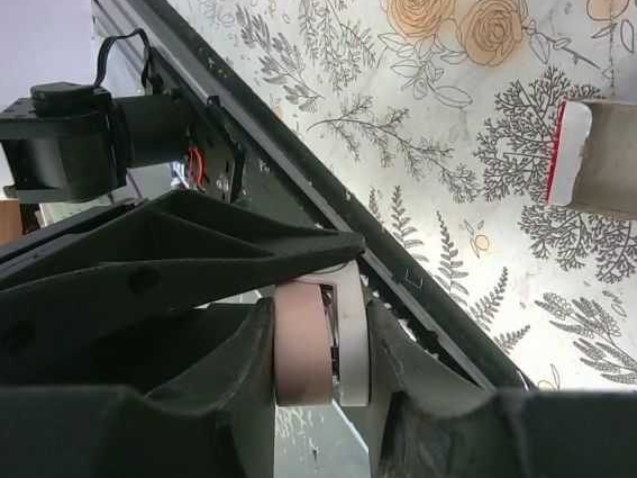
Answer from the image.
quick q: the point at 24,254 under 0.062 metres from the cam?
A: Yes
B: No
B
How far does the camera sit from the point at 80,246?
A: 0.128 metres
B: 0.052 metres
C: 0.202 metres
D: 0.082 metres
A
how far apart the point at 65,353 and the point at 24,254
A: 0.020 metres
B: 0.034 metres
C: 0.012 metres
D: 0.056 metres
B
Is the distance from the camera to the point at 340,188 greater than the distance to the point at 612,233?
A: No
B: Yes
B
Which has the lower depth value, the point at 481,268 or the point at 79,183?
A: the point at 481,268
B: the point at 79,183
A
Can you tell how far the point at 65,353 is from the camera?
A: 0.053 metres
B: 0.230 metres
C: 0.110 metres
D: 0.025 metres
C
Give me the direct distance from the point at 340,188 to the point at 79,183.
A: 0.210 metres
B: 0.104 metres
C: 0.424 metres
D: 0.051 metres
A
